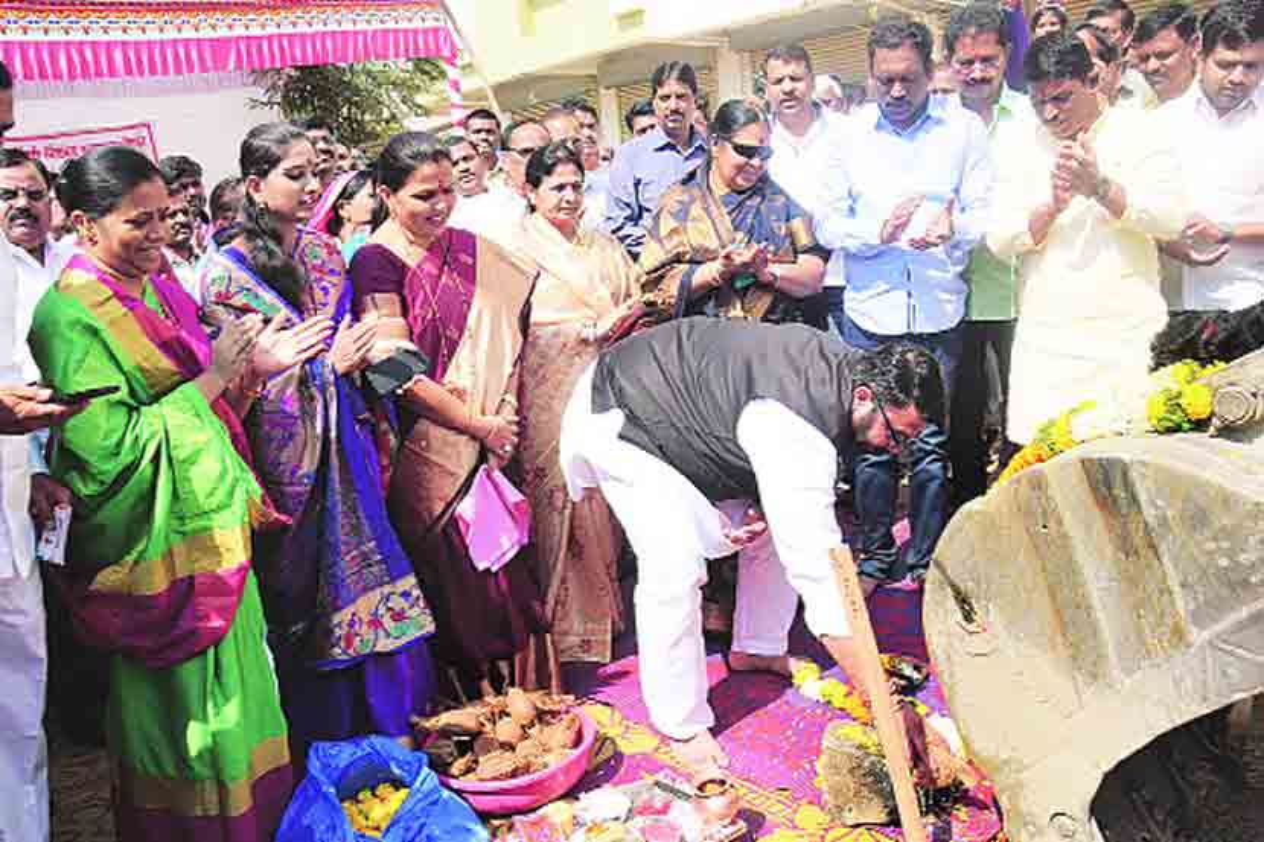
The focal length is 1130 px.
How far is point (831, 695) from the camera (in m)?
3.531
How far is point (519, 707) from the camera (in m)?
3.285
